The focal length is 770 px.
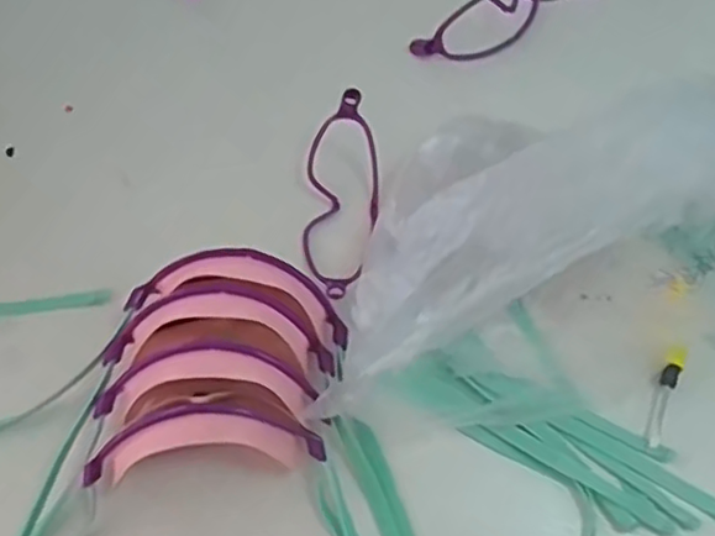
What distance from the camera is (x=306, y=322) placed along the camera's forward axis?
0.54 metres

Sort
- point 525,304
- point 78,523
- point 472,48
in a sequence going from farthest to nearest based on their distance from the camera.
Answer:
point 472,48 > point 525,304 > point 78,523

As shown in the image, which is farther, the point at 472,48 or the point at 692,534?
the point at 472,48

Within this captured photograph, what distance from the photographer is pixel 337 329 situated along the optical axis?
1.793 ft

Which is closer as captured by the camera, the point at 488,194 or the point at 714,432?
the point at 488,194

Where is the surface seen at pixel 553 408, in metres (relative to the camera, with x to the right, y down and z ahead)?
(0.140, 0.100, 0.551)

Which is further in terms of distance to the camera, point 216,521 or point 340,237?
point 340,237

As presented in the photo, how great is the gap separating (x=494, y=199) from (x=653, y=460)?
0.789 ft

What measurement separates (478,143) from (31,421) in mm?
375

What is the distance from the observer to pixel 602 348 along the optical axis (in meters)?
0.57

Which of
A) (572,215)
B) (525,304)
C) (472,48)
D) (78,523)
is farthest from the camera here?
(472,48)

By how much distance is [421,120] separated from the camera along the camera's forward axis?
762 millimetres

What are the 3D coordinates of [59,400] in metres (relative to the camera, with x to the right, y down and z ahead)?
(-0.208, 0.093, 0.541)

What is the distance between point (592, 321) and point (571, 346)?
25 mm

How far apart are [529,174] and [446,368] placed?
177 millimetres

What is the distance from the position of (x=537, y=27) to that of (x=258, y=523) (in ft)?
1.67

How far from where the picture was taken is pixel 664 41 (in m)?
0.73

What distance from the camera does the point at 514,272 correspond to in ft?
1.40

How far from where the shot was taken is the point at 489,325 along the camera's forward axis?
58.0 centimetres

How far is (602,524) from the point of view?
0.53 meters

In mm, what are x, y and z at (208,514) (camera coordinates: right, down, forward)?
(-102, 168, 525)

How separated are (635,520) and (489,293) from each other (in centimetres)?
22.3

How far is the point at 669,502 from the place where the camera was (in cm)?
53.6
